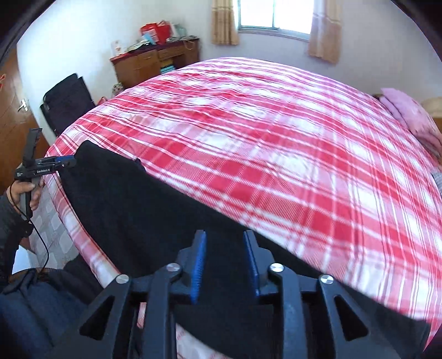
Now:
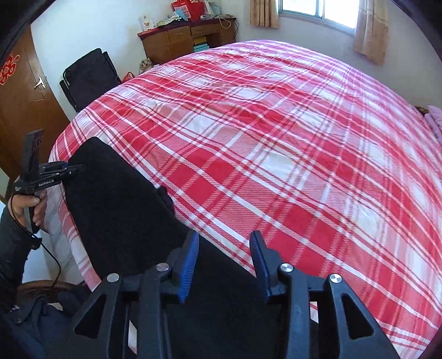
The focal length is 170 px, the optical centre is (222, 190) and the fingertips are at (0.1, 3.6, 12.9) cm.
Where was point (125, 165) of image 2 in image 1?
[113, 154]
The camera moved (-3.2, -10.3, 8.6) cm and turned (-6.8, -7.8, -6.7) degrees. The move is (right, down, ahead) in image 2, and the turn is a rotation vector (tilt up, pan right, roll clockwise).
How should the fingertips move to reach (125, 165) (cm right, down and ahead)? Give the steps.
Match in image 1: (113, 154)
Lens distortion: too large to triangulate
Estimated depth ~ 23.9 cm
Right of the camera ~ -15.5 cm
Down from the camera ~ -4.0 cm
Offset = (right, down, depth) - fingertips = (-15.5, -4.0, 23.9) - (0.1, 3.6, 12.9) = (-15.6, -7.6, 11.0) cm
Between the fingers? no
